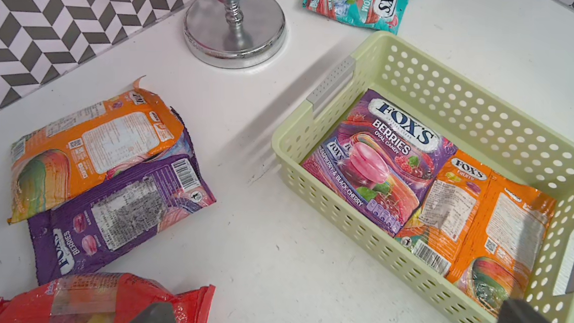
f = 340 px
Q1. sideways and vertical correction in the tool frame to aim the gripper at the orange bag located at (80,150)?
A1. 24.3 cm to the left, 9.9 cm down.

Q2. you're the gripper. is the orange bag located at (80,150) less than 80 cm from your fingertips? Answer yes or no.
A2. Yes.

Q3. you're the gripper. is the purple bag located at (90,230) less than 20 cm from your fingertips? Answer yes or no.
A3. No.

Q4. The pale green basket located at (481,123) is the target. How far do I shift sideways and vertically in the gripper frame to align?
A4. 19.3 cm to the right, 10.1 cm down.

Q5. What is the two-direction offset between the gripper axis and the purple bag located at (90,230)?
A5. 22.3 cm to the left, 15.7 cm down.

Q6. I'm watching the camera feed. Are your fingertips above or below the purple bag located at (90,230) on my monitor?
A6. Below.

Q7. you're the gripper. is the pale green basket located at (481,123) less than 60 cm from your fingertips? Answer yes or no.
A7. Yes.

